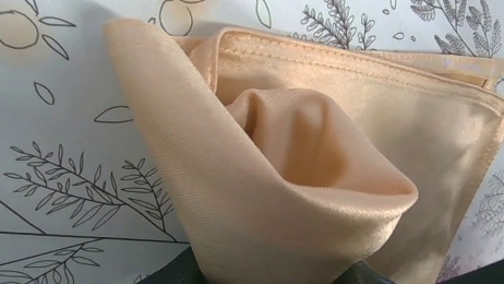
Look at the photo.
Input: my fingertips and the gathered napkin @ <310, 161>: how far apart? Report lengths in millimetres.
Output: Straight-line range from the fingertips to the gathered napkin @ <310, 161>: 35 mm.
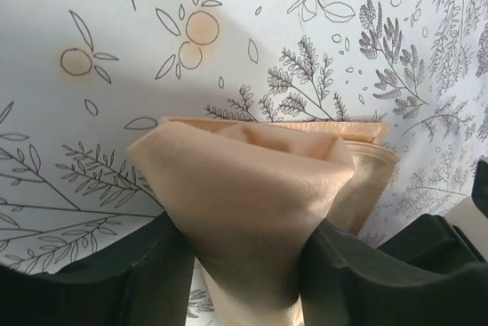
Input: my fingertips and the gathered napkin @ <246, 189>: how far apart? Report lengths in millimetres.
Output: Straight-line range from the fingertips to the gathered napkin @ <246, 189>: 50 mm.
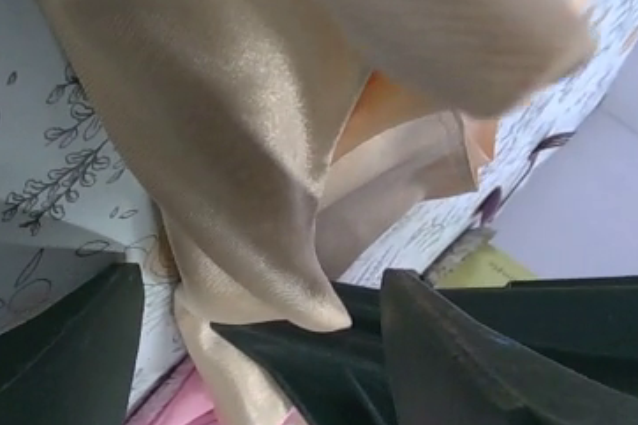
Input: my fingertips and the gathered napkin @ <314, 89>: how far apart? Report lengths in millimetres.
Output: Straight-line range from the fingertips to the gathered napkin @ <314, 89>: 56 mm.
